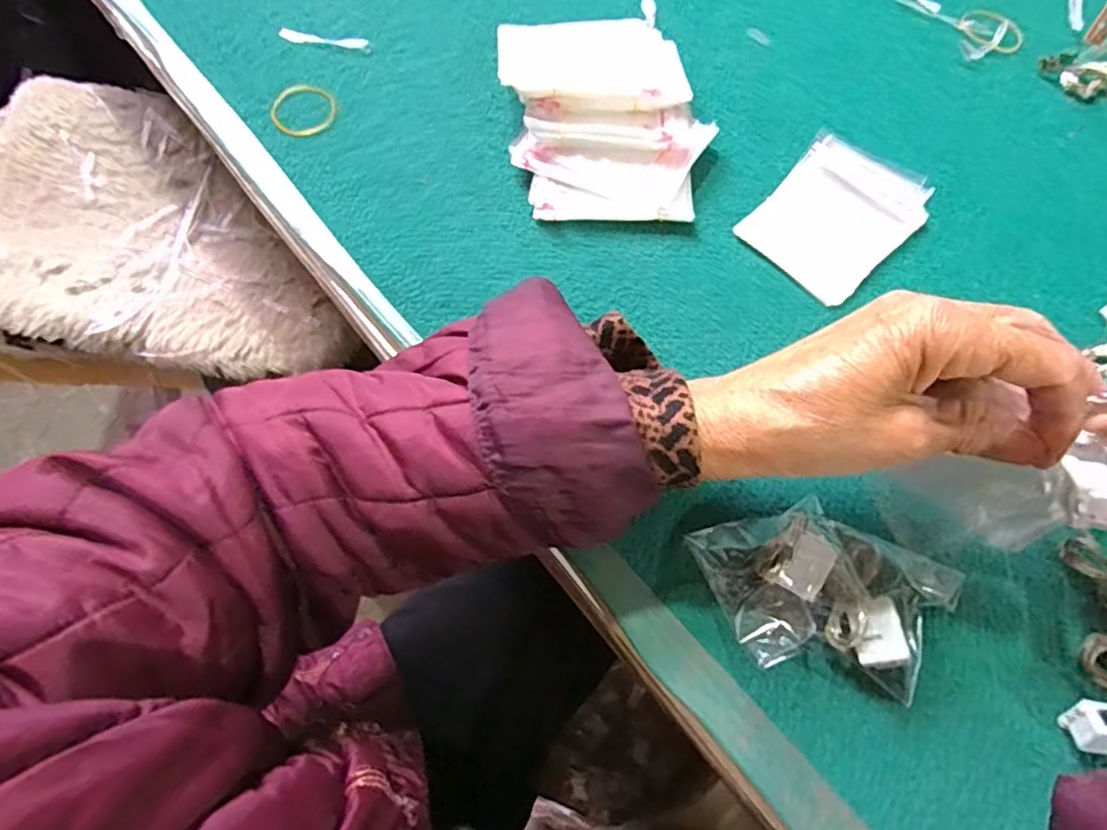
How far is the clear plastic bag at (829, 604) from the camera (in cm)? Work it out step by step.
Edges: (683, 539), (922, 647)
Physical span ≈ 11.4 cm
Span in the image = √((922 − 683)² + (647 − 539)²) = 262 px
Focal length ≈ 620 px
Depth = focal length × physical span / span in the image = 620 × 11.4 / 262 = 27.0 cm
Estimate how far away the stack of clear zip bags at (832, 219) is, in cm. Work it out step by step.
Edges: (887, 165), (787, 275)
Physical span ≈ 8.9 cm
Span in the image = √((887 − 787)² + (275 − 165)²) = 149 px
Depth = focal length × physical span / span in the image = 620 × 8.9 / 149 = 37.0 cm
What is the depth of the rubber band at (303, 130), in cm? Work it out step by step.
Edges: (269, 111), (338, 111)
Physical span ≈ 4.5 cm
Span in the image = 338 − 269 = 69 px
Depth = focal length × physical span / span in the image = 620 × 4.5 / 69 = 40.4 cm
